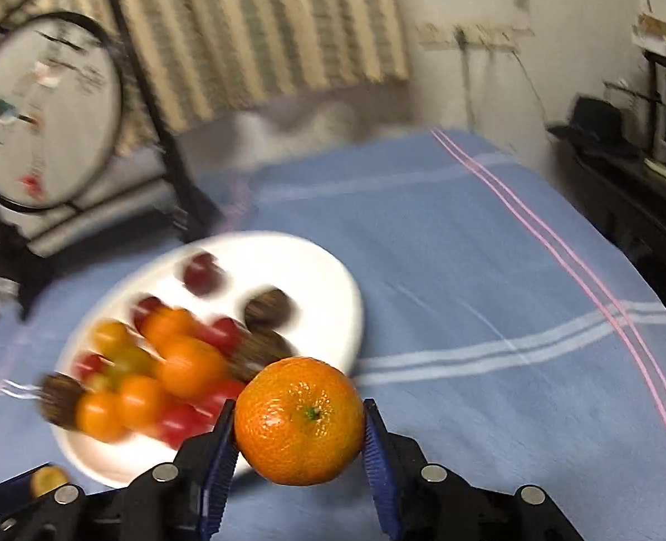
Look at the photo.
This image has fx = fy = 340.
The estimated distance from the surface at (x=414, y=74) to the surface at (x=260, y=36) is 46cm.
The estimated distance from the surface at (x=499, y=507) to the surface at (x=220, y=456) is 7cm.
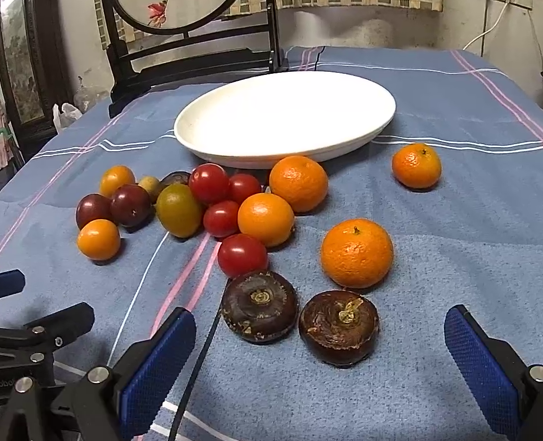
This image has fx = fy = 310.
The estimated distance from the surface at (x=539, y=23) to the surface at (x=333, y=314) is 141cm.
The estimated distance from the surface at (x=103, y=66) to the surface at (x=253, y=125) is 145cm.
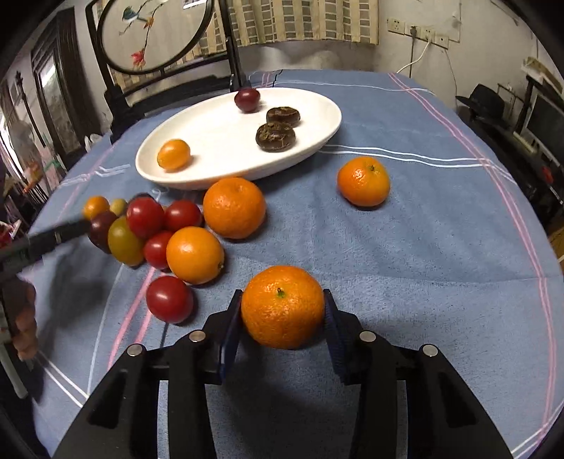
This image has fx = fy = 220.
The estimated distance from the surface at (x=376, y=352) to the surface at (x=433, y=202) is 16cm.
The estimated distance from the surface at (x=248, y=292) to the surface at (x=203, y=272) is 4cm.
